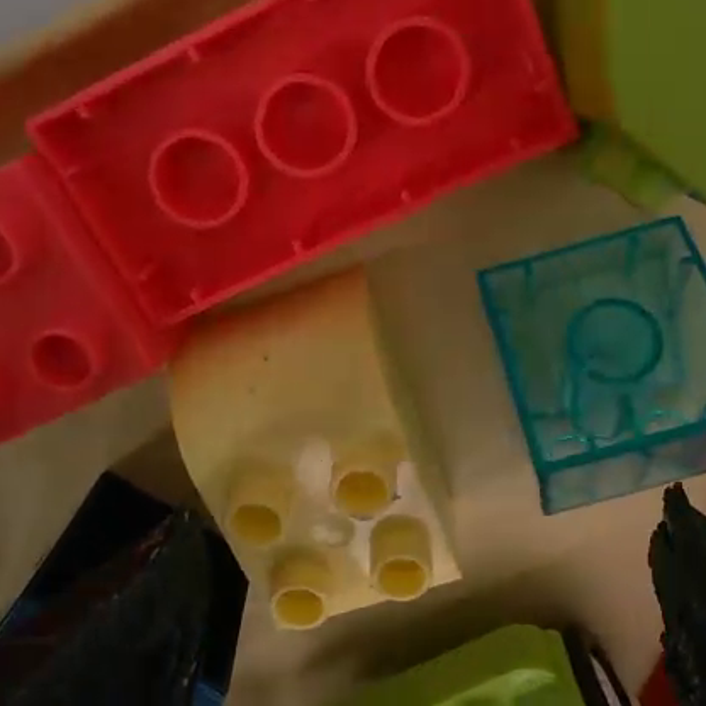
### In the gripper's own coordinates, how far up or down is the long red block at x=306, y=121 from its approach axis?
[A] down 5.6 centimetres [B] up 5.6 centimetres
[B] up 5.6 centimetres

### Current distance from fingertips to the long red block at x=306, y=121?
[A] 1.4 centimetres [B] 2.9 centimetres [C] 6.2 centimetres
[C] 6.2 centimetres

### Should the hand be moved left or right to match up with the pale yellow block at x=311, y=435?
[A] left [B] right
[A] left

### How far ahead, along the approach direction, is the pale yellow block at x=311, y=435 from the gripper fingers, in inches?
0.4 inches

